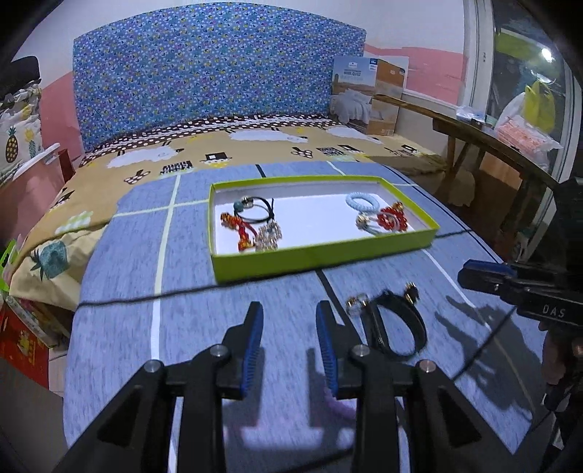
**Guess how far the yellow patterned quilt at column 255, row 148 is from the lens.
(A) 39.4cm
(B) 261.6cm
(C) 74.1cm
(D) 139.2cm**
C

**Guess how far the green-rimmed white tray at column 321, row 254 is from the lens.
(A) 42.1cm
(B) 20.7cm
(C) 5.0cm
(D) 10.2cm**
B

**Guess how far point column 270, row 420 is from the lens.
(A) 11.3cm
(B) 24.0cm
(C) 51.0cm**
A

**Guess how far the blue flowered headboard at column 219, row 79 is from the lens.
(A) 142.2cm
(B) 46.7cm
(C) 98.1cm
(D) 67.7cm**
C

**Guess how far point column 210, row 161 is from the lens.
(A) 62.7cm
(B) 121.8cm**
A

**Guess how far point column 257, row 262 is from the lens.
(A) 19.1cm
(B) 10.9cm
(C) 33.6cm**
A

